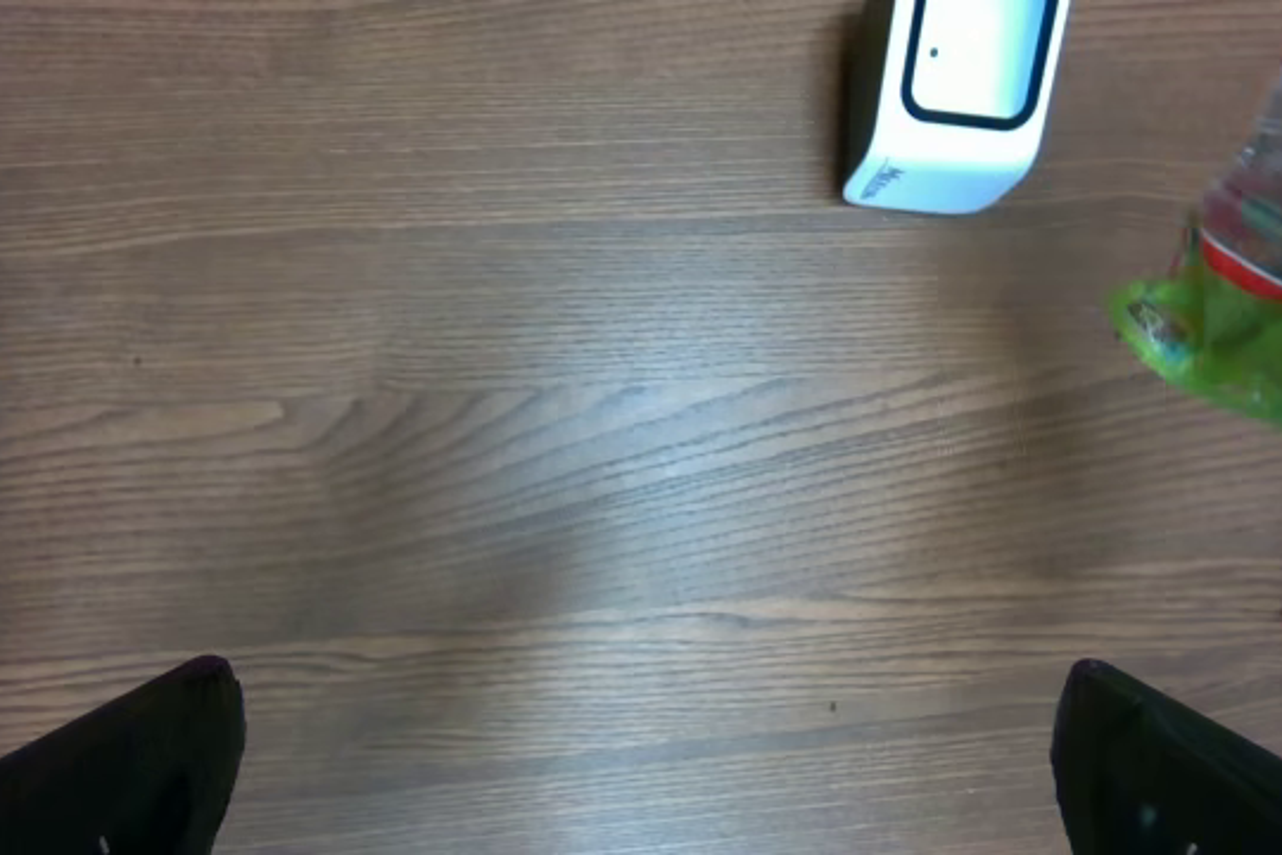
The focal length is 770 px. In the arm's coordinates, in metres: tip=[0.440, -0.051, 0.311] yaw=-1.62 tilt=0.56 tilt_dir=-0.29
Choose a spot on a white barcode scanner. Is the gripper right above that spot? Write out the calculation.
White barcode scanner: at (953, 74)
Going straight down, the gripper lands at: (546, 541)
Offset right in the image ≈ 0.193 m
Offset up in the image ≈ 0.232 m
Image right, in the arm's axes = (cos(yaw), sin(yaw)) = (cos(-1.62), sin(-1.62)) = (-0.049, -0.999)
Image up, in the arm's axes = (-sin(yaw), cos(yaw)) = (0.999, -0.049)
Move = offset right × image right + offset up × image up = 0.193 × (-0.049, -0.999) + 0.232 × (0.999, -0.049) = (0.222, -0.204) m
New position = tip + move = (0.440, -0.051) + (0.222, -0.204) = (0.662, -0.255) m
Length of the move = √(0.222² + (-0.204)²) = 0.301 m
Lined up (within 0.02 m)? 0.301 ≥ 0.02, so no
